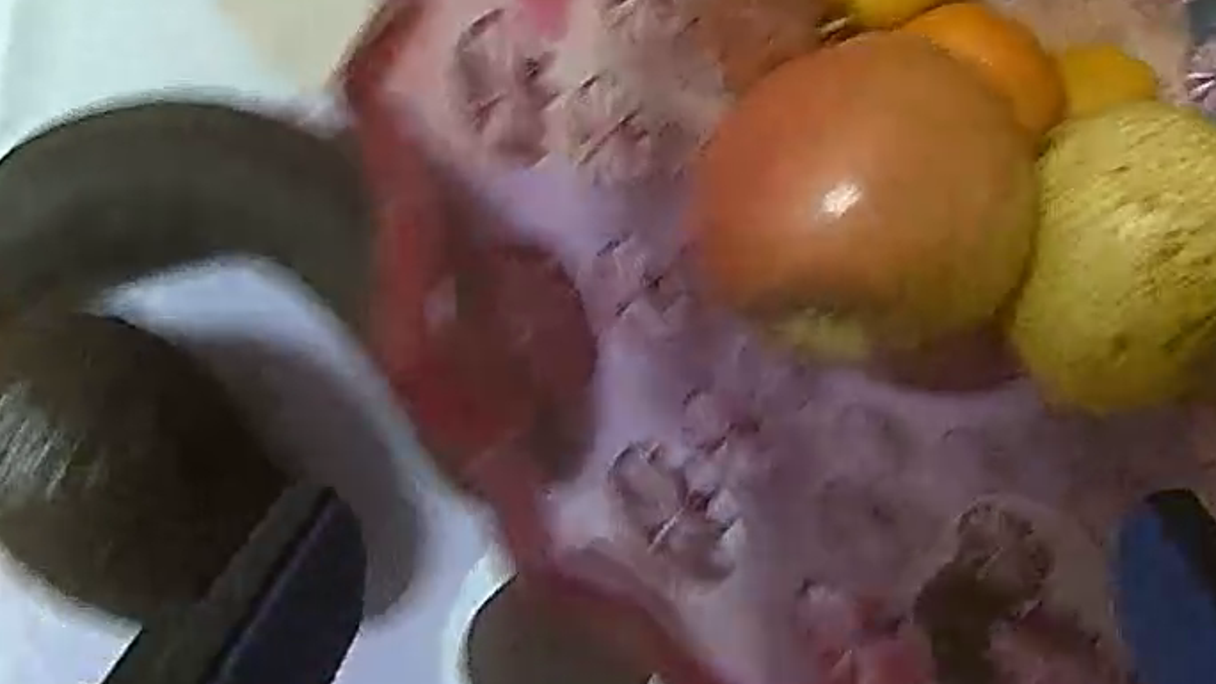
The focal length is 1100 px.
In the comparison between the dark curved fruit and the yellow pear, the closer to the camera is the dark curved fruit.
The estimated depth of the red-orange apple from the camera is 19.5 centimeters.
The straight-line distance between the yellow pear at (1147, 254) and the dark curved fruit at (102, 461) is 19.4 centimeters.
